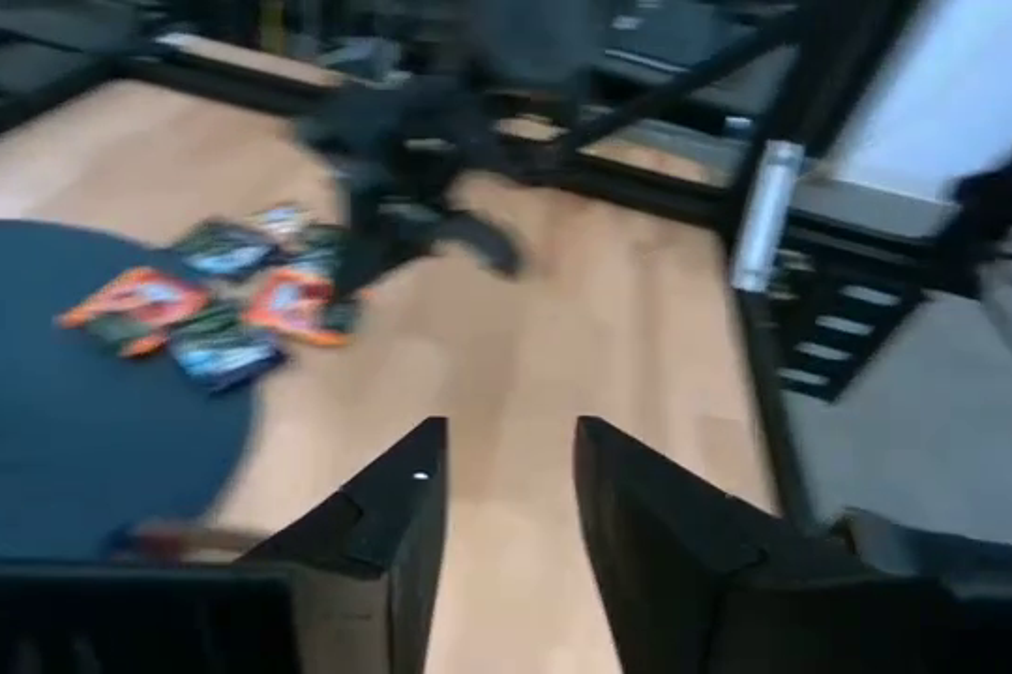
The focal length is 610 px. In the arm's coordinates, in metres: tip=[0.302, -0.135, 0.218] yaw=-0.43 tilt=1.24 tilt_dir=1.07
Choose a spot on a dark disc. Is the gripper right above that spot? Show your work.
Dark disc: at (10, 412)
Where the gripper would land: below the picture
Error right in the picture ≈ -0.226 m
Error up in the picture ≈ 0.175 m
Picture right, in the arm's axes = (cos(yaw), sin(yaw)) = (cos(-0.43), sin(-0.43)) = (0.909, -0.417)
Picture up, in the arm's axes = (-sin(yaw), cos(yaw)) = (0.417, 0.909)
Move = error right * picture right + error up * picture up = -0.226 * (0.909, -0.417) + 0.175 * (0.417, 0.909) = (-0.132, 0.253) m
New position = tip + move = (0.302, -0.135) + (-0.132, 0.253) = (0.170, 0.118) m
Length of the move = sqrt((-0.132)^2 + 0.253^2) = 0.285 m
Lined up (within 0.02 m)? 0.285 >= 0.02, so no
